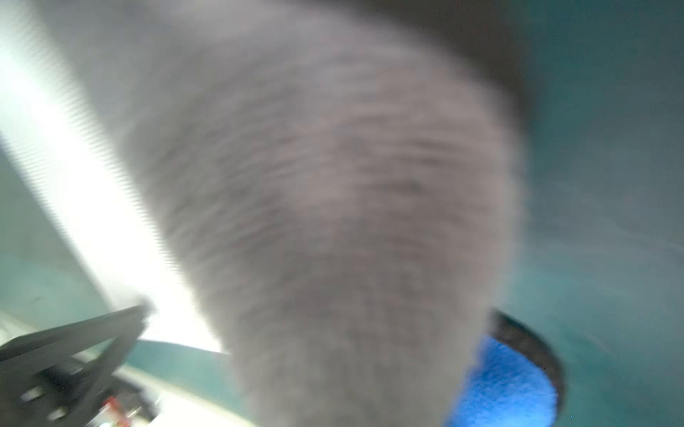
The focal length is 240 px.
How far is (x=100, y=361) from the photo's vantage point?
175 mm

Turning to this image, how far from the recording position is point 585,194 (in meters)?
0.087

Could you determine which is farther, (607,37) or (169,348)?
(169,348)

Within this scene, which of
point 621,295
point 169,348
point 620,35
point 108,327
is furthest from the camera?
point 169,348

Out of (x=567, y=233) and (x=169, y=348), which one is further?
(x=169, y=348)

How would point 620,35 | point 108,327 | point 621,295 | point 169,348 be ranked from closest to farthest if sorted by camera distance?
point 620,35, point 621,295, point 108,327, point 169,348

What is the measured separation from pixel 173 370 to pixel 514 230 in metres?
0.344

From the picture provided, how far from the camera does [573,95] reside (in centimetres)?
7.9

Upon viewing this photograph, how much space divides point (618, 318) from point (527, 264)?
1.48 inches

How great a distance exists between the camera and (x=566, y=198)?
0.089 m

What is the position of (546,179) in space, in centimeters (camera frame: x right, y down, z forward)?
(7.7, -1.2, 9.0)

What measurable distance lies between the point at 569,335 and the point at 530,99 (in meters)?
0.095

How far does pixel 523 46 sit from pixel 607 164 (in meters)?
0.048

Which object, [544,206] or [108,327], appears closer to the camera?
[544,206]

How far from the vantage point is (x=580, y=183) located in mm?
87

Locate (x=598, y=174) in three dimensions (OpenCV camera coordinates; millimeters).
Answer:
(91, -12, 84)

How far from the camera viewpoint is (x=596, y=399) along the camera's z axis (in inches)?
4.33

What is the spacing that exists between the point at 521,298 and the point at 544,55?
0.089 meters

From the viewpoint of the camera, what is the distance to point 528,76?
0.081 m

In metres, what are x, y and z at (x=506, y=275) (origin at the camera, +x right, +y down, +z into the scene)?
(0.072, 0.026, 0.105)

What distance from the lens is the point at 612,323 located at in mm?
96

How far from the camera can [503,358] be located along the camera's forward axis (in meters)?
0.112

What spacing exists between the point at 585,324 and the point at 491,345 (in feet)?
0.121
